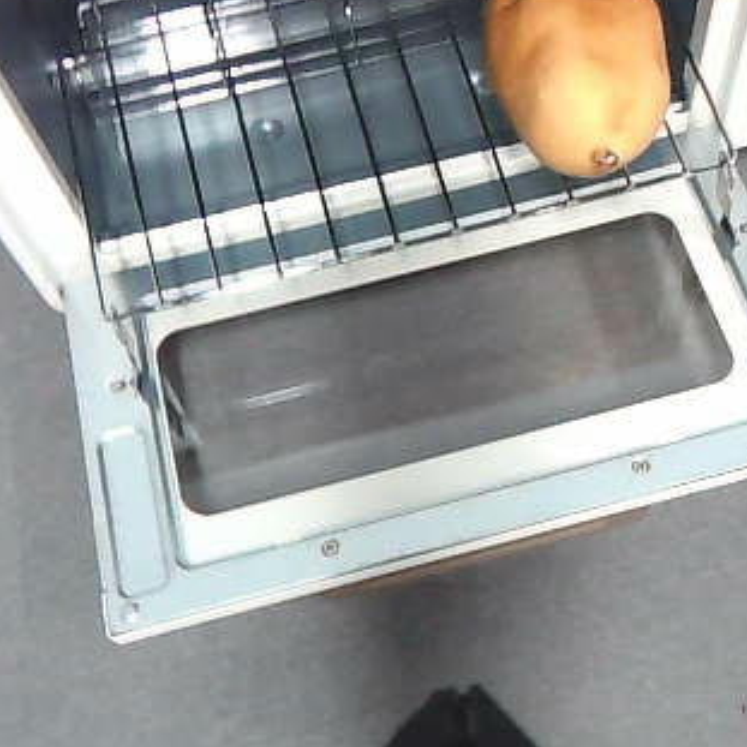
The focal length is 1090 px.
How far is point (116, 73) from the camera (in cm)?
49.6
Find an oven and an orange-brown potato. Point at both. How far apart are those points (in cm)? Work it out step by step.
Oven: at (378, 347), depth: about 48.9 cm
Orange-brown potato: at (570, 15), depth: about 38.0 cm
Offset across the image: about 12.4 cm
Depth offset = 48.9 - 38.0 = 10.9 cm
Straight-line distance = sqrt(offset across the image^2 + depth offset^2) = sqrt(12.4^2 + 10.9^2) = 16.5 cm
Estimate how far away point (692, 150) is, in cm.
48.0
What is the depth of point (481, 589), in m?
0.443
